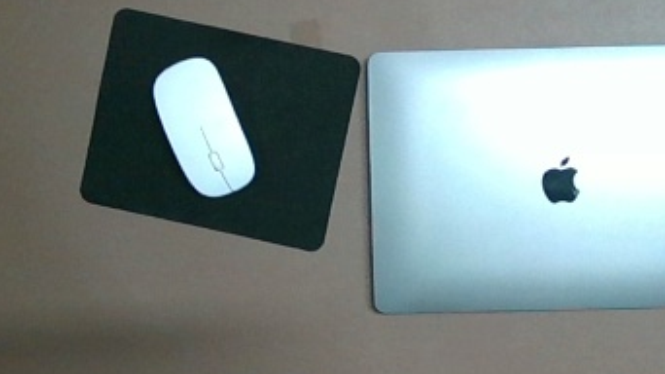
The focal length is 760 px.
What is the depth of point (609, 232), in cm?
61.0
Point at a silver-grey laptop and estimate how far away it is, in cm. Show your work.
Position in the image: (547, 178)
Endpoints: (556, 50), (562, 309)
Size in pixels = √((562 - 556)² + (309 - 50)²) = 259 px
Actual size ≈ 20.9 cm
Distance = focal length · actual size / size in pixels = 760 · 20.9 / 259 = 61.3 cm
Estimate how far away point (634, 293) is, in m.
0.612
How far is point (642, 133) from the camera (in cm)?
60.4
